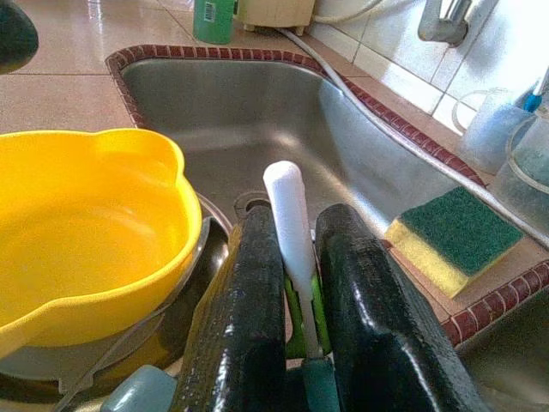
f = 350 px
how far away is point (139, 144) from the camera in this shot
20.7 centimeters.
What depth does the camera see point (91, 211) at?
20.5 centimeters.
If you measured from the camera, how much farther would point (158, 281) be than point (349, 305)?
7.2 centimeters.
